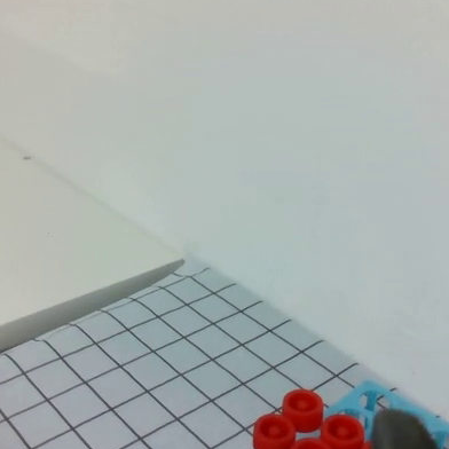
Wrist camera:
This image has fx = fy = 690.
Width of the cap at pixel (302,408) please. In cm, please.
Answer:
Around 2.7 cm, I'd say.
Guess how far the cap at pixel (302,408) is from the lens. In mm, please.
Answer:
That's 495 mm.
